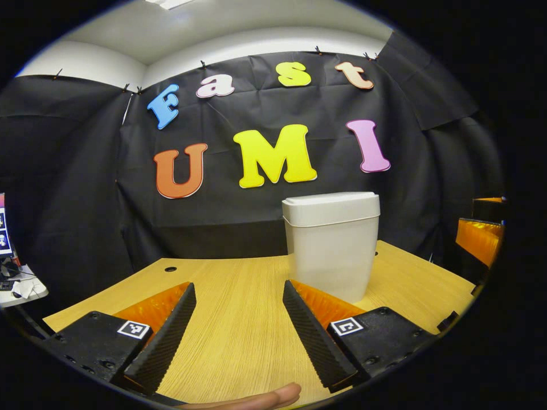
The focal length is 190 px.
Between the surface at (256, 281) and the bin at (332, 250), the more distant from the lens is the surface at (256, 281).
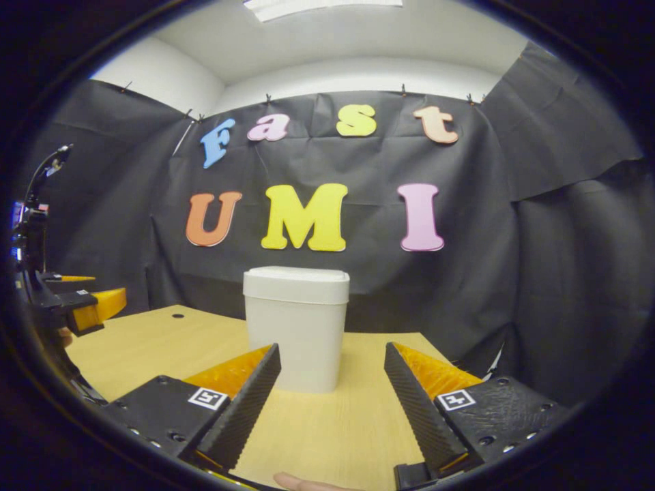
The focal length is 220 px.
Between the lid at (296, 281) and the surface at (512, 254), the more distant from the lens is the surface at (512, 254).
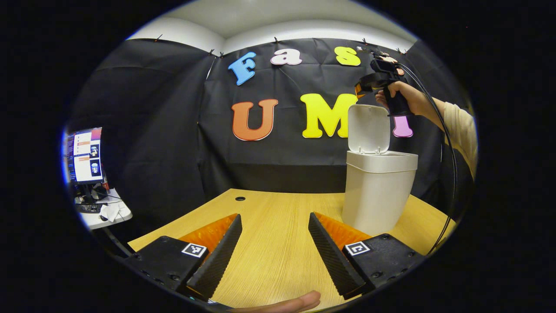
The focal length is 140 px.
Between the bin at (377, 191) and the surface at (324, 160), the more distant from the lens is the surface at (324, 160).
